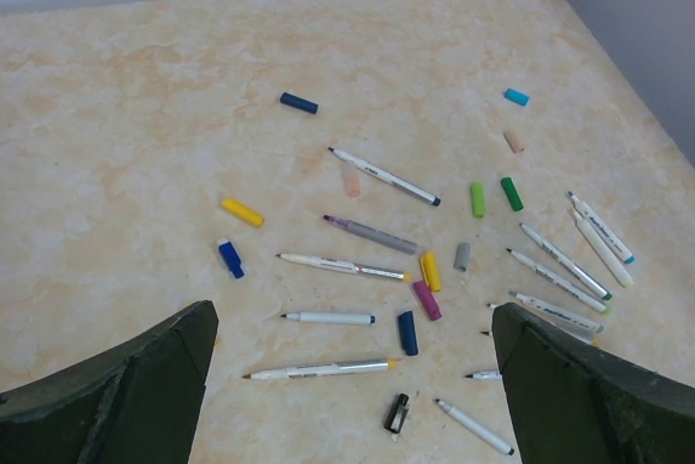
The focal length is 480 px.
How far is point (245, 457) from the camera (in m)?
0.377
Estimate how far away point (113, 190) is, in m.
0.435
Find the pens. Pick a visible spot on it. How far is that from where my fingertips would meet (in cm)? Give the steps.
Where the fingertips would meet: pixel (356, 315), depth ≈ 14.9 cm
Pens: pixel (562, 260), depth ≈ 53.6 cm
Ahead = object depth − fingertip depth = 53.6 − 14.9 = 38.7 cm
Right of the fingertips ≈ 23.6 cm
Down from the fingertips ≈ -1.2 cm
Distance = √(ahead² + right² + down²) = √(38.7² + 23.6² + (-1.2)²) = 45.3 cm
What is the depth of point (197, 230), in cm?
44.2
